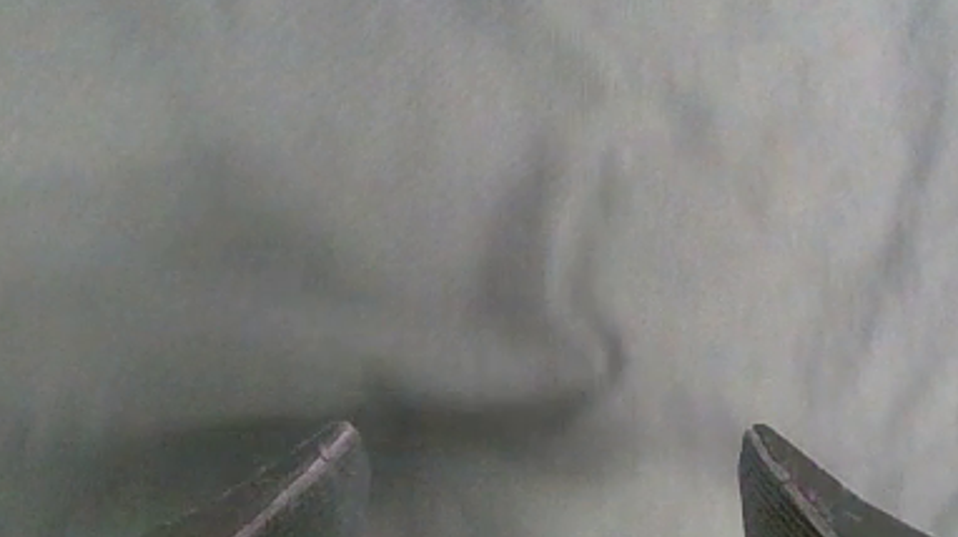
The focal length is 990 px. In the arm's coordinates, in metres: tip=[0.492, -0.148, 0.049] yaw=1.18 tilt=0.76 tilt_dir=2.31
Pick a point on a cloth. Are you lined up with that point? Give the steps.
Cloth: pixel (550, 96)
Where the gripper would land if lowered vertically: (506, 410)
Offset right in the picture ≈ 0.007 m
Offset up in the picture ≈ 0.052 m
Picture right, in the arm's axes = (cos(yaw), sin(yaw)) = (cos(1.18), sin(1.18)) = (0.381, 0.925)
Picture up, in the arm's axes = (-sin(yaw), cos(yaw)) = (-0.925, 0.381)
Move = offset right · picture right + offset up · picture up = 0.007 · (0.381, 0.925) + 0.052 · (-0.925, 0.381) = (-0.045, 0.026) m
Goal = tip + move = (0.492, -0.148) + (-0.045, 0.026) = (0.447, -0.122) m
Length of the move = √((-0.045)² + 0.026²) = 0.052 m
Lined up (within 0.02 m)? 0.052 ≥ 0.02, so no
